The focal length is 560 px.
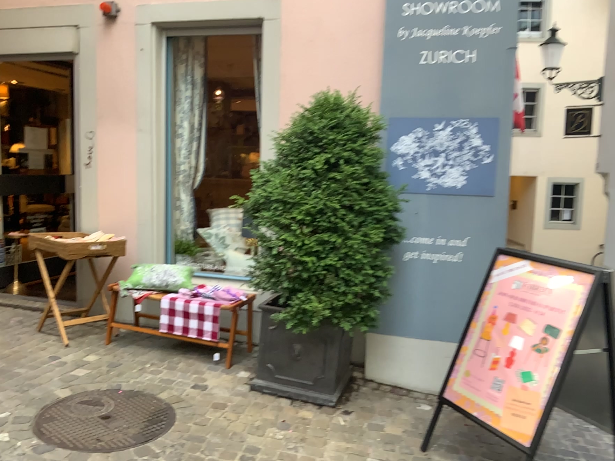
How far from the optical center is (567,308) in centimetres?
260

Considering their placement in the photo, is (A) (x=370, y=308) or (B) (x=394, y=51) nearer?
(A) (x=370, y=308)

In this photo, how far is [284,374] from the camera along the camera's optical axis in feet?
11.4

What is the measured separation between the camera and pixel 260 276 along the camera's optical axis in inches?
135

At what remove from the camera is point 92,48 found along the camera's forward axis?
4594 mm

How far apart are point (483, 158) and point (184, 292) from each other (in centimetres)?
221

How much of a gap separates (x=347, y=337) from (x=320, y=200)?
93cm

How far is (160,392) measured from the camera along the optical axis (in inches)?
131

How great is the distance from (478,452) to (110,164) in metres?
3.47

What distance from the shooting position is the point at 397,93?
3743 millimetres

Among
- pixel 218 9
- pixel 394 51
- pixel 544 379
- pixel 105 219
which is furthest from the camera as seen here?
pixel 105 219

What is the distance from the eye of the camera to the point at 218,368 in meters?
3.78

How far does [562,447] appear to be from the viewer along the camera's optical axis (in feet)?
10.1

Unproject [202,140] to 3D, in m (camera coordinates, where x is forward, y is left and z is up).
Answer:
(4.75, 0.89, 0.76)

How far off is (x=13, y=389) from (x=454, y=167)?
114 inches

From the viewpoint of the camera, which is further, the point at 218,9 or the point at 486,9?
the point at 218,9

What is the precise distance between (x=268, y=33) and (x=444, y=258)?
207 centimetres

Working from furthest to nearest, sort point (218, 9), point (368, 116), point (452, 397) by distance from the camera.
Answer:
point (218, 9)
point (368, 116)
point (452, 397)

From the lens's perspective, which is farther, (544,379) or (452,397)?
(452,397)

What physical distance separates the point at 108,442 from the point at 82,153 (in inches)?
119

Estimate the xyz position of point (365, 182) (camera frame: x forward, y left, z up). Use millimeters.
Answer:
(3124, -324, 267)

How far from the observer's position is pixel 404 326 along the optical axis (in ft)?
12.4

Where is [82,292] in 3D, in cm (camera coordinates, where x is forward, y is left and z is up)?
(477, 191, -53)
